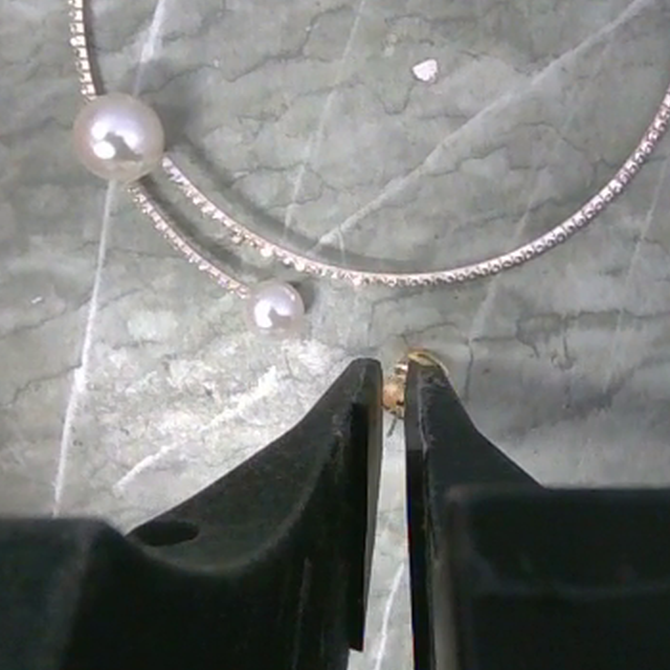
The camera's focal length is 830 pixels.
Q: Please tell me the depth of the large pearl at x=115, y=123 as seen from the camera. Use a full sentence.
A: From the lens, the large pearl at x=115, y=123 is about 142 millimeters away.
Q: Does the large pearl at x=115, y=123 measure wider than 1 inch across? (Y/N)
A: N
